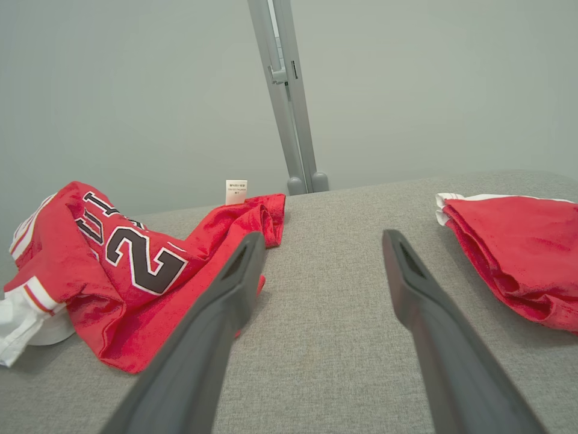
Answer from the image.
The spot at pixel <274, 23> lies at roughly 47 cm from the camera.
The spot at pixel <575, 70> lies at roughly 46 cm from the camera.
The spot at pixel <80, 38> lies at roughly 52 cm from the camera.
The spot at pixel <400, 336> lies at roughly 23 cm from the camera.
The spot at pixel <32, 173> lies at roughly 71 cm from the camera.
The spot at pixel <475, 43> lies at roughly 46 cm from the camera.
